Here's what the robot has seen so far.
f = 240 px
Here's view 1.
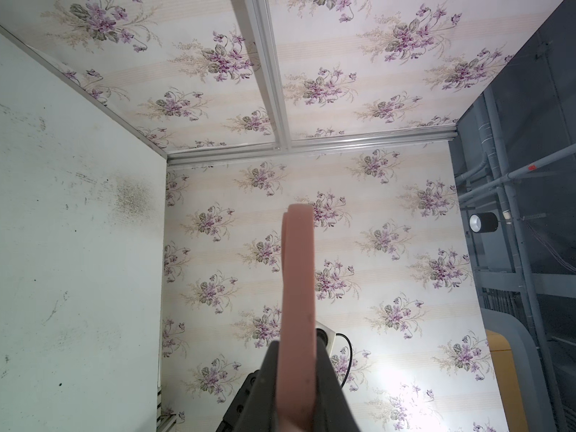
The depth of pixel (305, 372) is 7.0 cm.
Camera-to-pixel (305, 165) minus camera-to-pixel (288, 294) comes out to 74.8 cm.
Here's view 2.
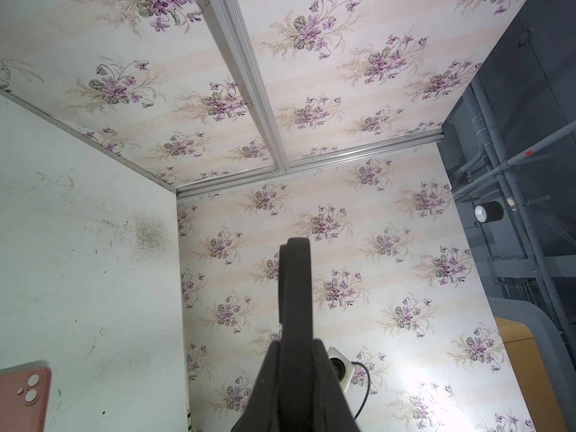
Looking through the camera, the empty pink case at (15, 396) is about 34.2 cm away.
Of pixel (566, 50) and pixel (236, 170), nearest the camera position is pixel (236, 170).
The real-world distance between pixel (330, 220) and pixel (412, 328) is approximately 40.6 cm.
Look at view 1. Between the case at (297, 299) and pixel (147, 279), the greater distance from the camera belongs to pixel (147, 279).
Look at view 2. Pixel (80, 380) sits 43.0 cm from the camera.
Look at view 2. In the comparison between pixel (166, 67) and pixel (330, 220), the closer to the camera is pixel (166, 67).
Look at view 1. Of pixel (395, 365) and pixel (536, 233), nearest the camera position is pixel (395, 365).
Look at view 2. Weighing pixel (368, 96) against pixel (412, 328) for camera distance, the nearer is pixel (368, 96).
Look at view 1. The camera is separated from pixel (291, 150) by 81.6 cm.
